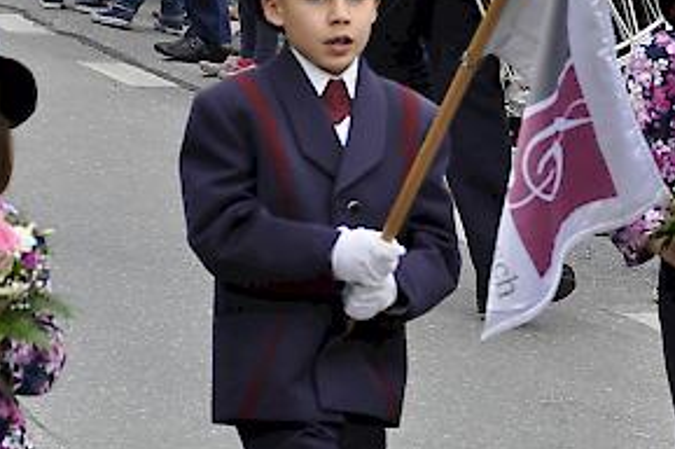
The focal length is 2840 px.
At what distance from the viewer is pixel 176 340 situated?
7851mm

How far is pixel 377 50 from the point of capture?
8165mm

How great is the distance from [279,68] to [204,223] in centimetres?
30

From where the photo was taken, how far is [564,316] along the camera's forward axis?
8589mm

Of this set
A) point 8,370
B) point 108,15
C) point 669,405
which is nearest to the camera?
point 8,370

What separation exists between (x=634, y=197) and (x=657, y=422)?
2.78 metres

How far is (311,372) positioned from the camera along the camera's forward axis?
4.47 meters

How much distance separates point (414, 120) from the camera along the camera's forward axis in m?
4.61

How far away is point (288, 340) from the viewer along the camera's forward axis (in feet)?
14.7

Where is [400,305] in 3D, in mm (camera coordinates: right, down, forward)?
(98, 125, 4428)

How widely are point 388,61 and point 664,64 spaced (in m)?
3.01

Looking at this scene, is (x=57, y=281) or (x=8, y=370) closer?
(x=8, y=370)

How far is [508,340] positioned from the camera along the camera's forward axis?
26.7 feet

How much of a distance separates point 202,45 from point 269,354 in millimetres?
8943

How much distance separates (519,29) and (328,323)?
56cm

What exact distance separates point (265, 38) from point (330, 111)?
6.09 metres

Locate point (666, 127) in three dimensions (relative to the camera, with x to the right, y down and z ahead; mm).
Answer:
(603, -177, 5187)

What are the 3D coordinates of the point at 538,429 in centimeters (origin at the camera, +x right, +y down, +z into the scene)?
(51, 51, 716)

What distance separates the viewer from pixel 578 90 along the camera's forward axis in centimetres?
461

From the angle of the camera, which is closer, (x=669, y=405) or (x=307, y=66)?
(x=307, y=66)

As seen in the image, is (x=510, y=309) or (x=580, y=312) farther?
(x=580, y=312)

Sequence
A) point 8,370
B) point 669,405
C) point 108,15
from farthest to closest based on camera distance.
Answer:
1. point 108,15
2. point 669,405
3. point 8,370

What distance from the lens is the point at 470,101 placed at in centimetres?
814
